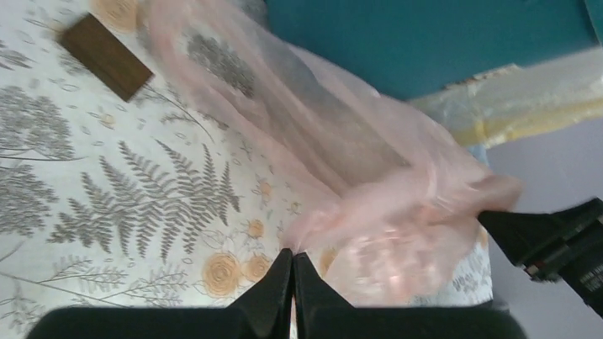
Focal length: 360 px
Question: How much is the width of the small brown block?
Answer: 3.1 cm

